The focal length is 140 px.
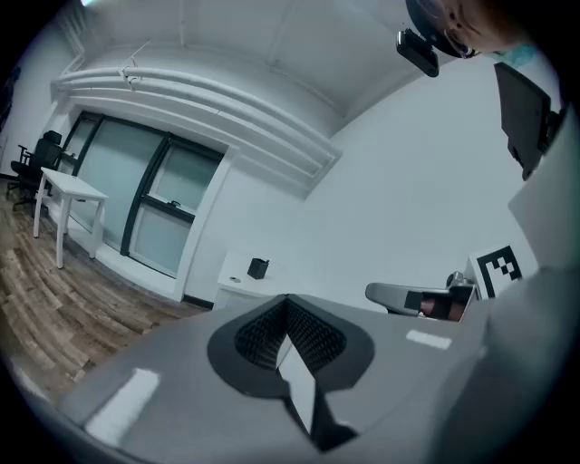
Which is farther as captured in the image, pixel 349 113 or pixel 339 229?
pixel 349 113

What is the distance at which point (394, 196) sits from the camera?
635 millimetres

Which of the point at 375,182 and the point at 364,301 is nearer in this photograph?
the point at 364,301

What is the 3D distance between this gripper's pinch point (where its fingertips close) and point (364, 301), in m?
0.668

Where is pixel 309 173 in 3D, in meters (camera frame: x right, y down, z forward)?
(0.262, -0.751, 1.693)

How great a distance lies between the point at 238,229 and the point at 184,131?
136.6 centimetres

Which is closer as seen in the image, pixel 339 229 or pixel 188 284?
pixel 339 229

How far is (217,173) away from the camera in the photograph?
4.154ft

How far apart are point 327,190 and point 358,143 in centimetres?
55.3

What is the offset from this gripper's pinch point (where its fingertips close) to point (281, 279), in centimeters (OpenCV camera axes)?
(-7.3, 34.2, 96.0)

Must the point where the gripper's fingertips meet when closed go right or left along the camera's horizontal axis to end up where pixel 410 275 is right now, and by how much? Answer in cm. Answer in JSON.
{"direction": "right", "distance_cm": 49.5}

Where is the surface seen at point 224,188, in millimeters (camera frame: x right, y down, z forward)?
(-692, -448, 1338)

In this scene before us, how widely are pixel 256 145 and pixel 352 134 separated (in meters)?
1.091

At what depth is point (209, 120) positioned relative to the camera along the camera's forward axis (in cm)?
118.7

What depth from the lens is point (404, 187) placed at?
58.9cm

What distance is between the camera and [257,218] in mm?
1482

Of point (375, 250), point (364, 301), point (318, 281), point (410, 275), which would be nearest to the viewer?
point (410, 275)

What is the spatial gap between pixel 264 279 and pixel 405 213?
0.942 meters

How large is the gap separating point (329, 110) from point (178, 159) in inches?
90.52

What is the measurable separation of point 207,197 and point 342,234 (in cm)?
129.3

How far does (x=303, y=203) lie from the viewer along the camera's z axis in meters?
1.673

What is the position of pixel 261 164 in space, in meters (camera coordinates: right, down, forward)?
(-0.323, -0.770, 1.469)

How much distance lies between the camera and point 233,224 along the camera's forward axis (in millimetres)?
1390

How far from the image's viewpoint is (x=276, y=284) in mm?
929

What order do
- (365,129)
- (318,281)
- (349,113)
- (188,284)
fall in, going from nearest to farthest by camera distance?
(318,281) → (365,129) → (188,284) → (349,113)

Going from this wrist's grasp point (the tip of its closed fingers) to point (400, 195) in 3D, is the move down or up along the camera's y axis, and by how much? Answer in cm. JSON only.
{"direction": "up", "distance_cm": 24.5}

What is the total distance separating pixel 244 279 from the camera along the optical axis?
0.786m
